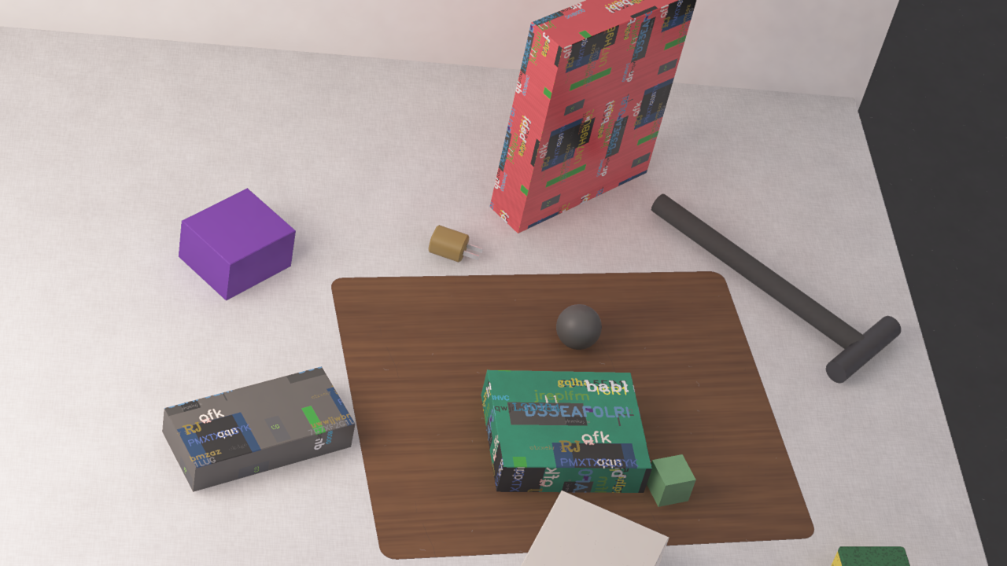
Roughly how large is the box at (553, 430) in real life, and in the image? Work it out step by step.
Real size: about 16.0 cm
Endpoints: (487, 430), (642, 432)
Size in the image = sqrt((642 - 487)^2 + (432 - 430)^2) = 155 px
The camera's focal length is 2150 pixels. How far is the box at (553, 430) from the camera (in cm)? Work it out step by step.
Distance = focal length * real size / size in the image = 2150 * 16.0 / 155 = 221.9 cm
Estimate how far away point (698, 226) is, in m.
2.464
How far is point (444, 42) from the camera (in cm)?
260.9
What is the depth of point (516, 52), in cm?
262.9
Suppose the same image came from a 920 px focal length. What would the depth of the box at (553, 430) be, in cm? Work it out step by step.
Distance = focal length * real size / size in the image = 920 * 16.0 / 155 = 95.0 cm
